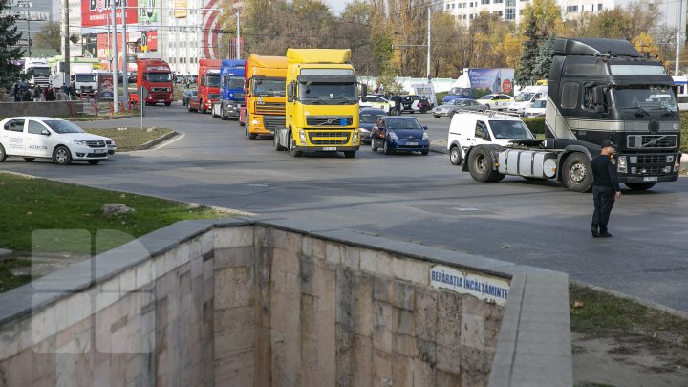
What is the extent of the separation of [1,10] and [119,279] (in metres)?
47.1

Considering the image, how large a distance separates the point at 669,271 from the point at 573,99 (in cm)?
1158

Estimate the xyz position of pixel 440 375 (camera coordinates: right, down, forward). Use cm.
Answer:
(105, 199, 1049)

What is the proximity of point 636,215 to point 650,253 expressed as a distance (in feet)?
17.1

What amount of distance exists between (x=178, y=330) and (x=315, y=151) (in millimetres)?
22783

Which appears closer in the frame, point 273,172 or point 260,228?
point 260,228

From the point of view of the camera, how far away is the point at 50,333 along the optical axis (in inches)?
323

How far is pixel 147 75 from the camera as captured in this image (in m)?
78.1

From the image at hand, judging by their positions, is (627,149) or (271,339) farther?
(627,149)

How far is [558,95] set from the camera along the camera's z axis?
2486cm

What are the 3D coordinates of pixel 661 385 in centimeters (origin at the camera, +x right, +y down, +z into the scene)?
(270, 163, 815)

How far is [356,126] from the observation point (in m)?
33.9

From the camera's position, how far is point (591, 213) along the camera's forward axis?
65.8 ft

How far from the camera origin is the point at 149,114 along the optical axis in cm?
6788

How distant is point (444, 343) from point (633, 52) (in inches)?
648

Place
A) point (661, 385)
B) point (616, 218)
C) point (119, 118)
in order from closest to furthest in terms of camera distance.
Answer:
point (661, 385) → point (616, 218) → point (119, 118)

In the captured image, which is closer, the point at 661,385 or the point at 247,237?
the point at 661,385

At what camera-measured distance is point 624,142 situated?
23312 mm

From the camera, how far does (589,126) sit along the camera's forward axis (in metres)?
24.0

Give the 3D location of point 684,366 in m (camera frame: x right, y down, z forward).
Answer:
(3.09, 1.57, 8.70)

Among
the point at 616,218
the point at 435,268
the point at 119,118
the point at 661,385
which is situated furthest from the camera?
the point at 119,118

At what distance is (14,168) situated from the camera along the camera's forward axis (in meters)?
28.0

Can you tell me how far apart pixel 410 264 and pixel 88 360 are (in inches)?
150
